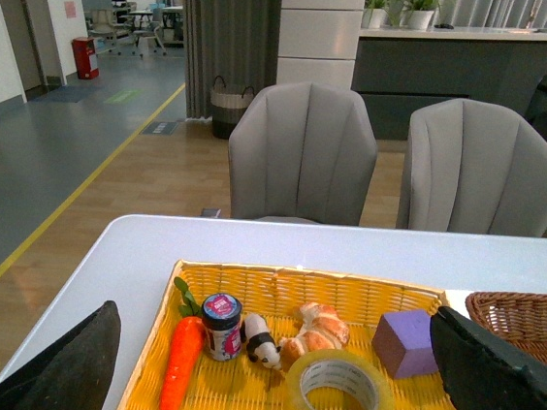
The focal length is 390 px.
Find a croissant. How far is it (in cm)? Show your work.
Location: (324, 330)
Edges: (279, 344), (339, 319)
Span in pixels = sqrt((339 - 279)^2 + (344 - 319)^2) = 65 px
True span: about 8.3 cm
Depth = focal length * true span / span in pixels = 390 * 8.3 / 65 = 49.8 cm
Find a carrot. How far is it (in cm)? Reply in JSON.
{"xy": [188, 337], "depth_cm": 48.0}
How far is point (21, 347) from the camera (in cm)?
53.1
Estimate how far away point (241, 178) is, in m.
1.080
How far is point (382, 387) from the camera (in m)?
0.411
